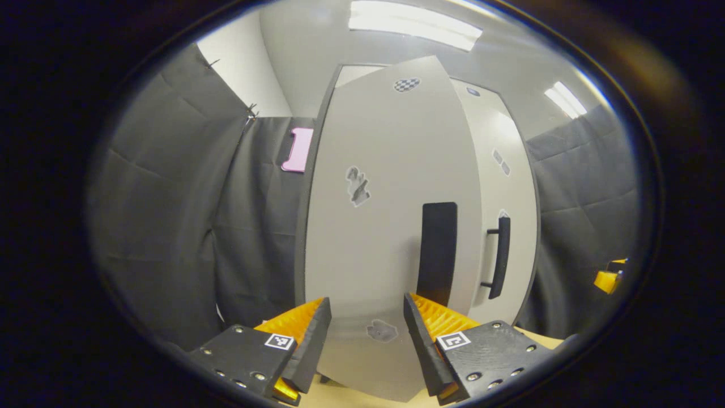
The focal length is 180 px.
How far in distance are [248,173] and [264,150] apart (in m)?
0.175

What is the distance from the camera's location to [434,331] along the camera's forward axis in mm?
78

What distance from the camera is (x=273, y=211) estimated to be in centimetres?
83.9

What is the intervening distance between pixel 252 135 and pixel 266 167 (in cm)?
29.1

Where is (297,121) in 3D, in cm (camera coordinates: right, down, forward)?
(-40.3, -59.2, 95.1)

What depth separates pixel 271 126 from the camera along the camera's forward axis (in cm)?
91.5

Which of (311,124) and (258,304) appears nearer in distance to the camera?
(258,304)

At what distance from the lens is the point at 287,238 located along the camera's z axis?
32.57 inches

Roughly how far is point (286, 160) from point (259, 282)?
754 mm

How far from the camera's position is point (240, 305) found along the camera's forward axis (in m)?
0.689

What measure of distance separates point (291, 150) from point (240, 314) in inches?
43.94

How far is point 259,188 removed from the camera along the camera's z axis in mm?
843

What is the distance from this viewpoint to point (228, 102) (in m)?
0.671

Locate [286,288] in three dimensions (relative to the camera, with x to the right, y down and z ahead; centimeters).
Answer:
(-38.6, 46.8, 77.5)

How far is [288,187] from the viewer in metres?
0.876

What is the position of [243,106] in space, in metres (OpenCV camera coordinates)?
(-0.766, -0.733, 0.807)

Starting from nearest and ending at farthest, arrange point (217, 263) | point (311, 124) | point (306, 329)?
point (306, 329)
point (217, 263)
point (311, 124)

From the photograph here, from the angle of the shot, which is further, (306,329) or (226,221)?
(226,221)

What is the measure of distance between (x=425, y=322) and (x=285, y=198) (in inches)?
35.20

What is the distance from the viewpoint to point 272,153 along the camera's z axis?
35.03 inches

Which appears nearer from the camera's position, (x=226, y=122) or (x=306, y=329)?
(x=306, y=329)

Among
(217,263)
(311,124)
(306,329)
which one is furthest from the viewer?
(311,124)

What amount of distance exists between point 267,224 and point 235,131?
2.248 ft
